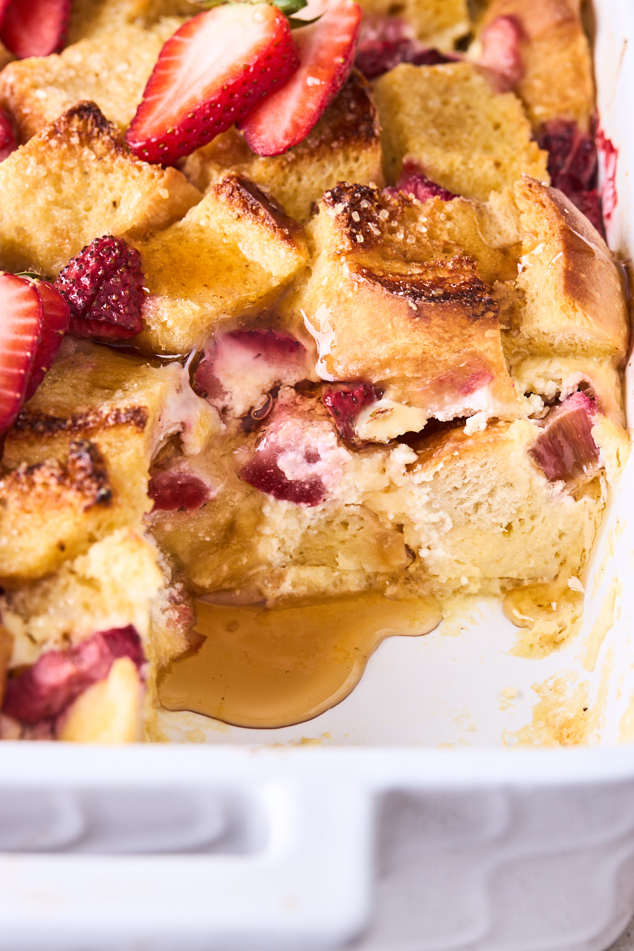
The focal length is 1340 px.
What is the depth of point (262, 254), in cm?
24.7
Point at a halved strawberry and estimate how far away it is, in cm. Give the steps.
Location: (211, 79)
Opposite edges: (133, 151), (279, 12)
Size in pixels = √((279 - 133)² + (151 - 12)²) = 202 px
Actual size ≈ 3.8 cm
Depth = focal length × actual size / size in pixels = 1340 × 3.8 / 202 = 25.2 cm
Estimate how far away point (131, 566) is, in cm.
21.7
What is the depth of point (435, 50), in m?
0.29
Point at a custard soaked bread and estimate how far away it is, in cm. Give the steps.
Location: (304, 161)
Opposite edges: (194, 184), (378, 134)
Size in pixels = √((378 - 194)² + (184 - 134)²) = 191 px
Actual size ≈ 3.7 cm
Depth = focal length × actual size / size in pixels = 1340 × 3.7 / 191 = 26.0 cm
